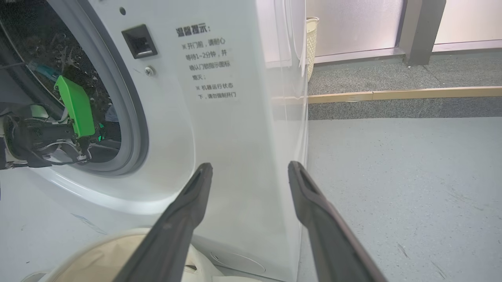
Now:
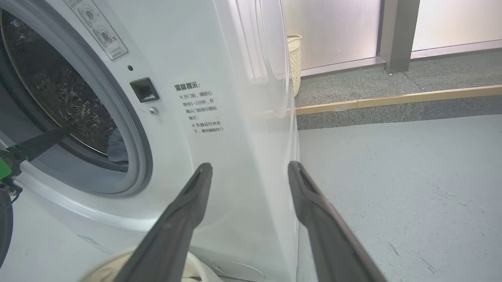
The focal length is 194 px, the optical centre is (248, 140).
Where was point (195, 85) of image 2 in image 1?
[203, 28]
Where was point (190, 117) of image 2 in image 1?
[194, 76]
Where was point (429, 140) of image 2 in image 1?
[446, 138]
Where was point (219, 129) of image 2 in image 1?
[231, 94]
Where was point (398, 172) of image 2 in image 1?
[411, 170]
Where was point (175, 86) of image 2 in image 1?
[177, 30]
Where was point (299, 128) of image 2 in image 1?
[309, 118]
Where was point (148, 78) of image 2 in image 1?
[144, 25]
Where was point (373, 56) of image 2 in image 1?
[392, 47]
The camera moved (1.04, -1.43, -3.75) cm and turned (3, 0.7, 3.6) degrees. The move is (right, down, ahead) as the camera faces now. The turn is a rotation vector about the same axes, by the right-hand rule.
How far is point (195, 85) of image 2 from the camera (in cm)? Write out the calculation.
Match in image 1: (203, 28)
Lens distortion: small
With the camera's turn undone = (203, 28) rotated by (-3, -0.7, -3.6) degrees = (195, 44)
Parallax in y = 44 - 85 = -41 px
Pixels from centre = 44 - 140 = -96 px
Depth = (focal length · move down - pixels from centre · move ahead) / parallax = (194 · (-1.43) - (-96) · (-3.75)) / (-41) = (-277.42 - 360) / (-41) = -637.42 / (-41) = 15.5 cm
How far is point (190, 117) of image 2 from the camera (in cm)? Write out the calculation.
Match in image 1: (194, 76)
Lens distortion: small
With the camera's turn undone = (194, 76) rotated by (-3, -0.7, -3.6) degrees = (189, 90)
Parallax in y = 90 - 117 = -27 px
Pixels from centre = 90 - 140 = -50 px
Depth = (focal length · move down - pixels from centre · move ahead) / parallax = (194 · (-1.43) - (-50) · (-3.75)) / (-27) = (-277.42 - 187.5) / (-27) = -464.92 / (-27) = 17.2 cm
